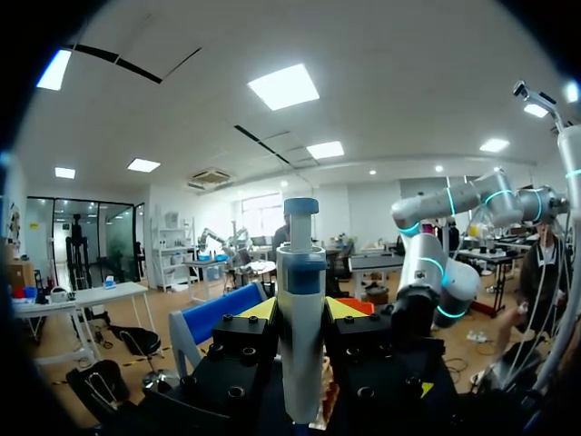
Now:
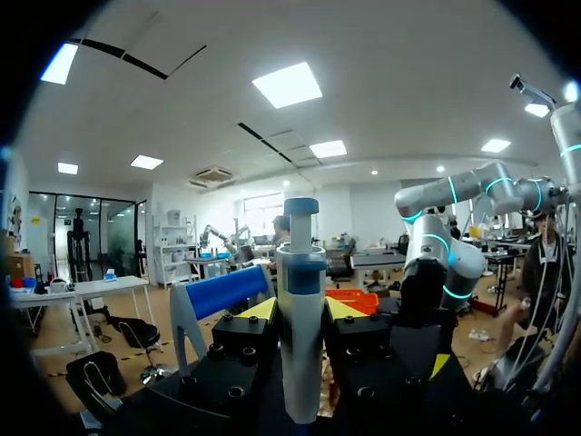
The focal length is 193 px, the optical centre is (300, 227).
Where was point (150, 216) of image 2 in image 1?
[148, 219]
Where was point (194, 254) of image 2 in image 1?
[193, 257]
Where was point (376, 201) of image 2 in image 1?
[374, 201]
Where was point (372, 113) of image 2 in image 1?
[370, 113]
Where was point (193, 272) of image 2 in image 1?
[192, 275]
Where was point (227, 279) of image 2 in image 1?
[221, 301]
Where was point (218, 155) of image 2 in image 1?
[215, 157]
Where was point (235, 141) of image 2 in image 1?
[232, 143]
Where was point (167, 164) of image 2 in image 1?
[164, 167]
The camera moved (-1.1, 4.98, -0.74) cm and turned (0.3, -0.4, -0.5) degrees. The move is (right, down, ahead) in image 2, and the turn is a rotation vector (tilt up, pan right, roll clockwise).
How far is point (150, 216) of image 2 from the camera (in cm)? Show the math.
Match in image 1: (148, 219)
Lens distortion: too large to triangulate
Estimated depth ≈ 367.1 cm
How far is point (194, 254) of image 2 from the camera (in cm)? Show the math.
Match in image 1: (193, 257)
Lens distortion: too large to triangulate
Estimated depth ≈ 462.4 cm
